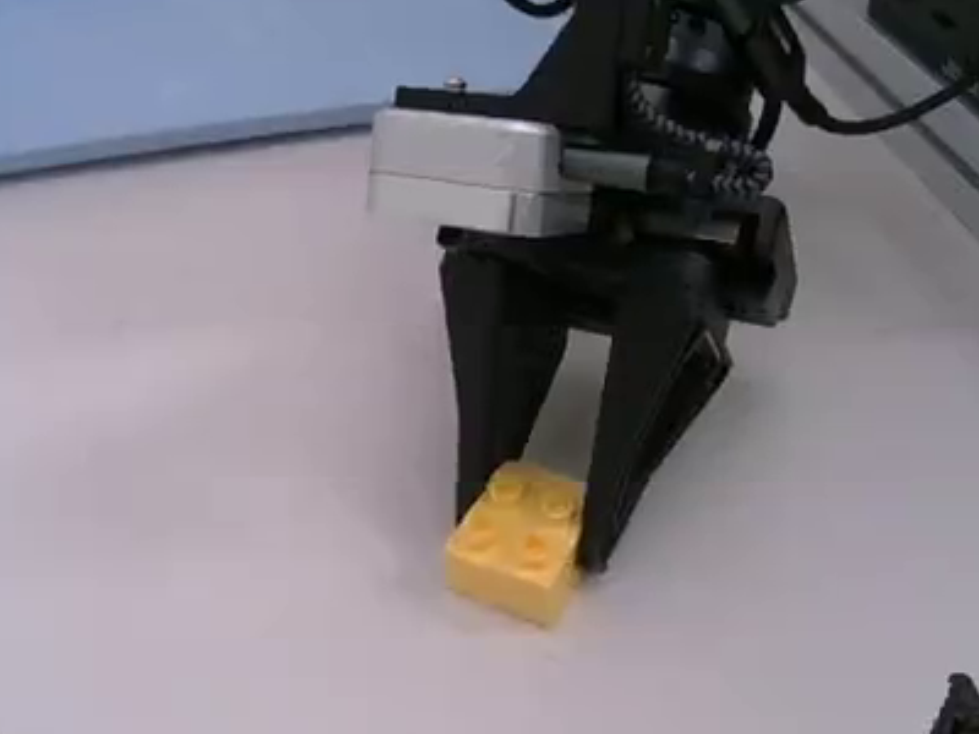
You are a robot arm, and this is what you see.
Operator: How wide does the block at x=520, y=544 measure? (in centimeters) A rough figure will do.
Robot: 3 centimeters
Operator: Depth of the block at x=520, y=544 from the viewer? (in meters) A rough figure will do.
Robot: 0.26 meters
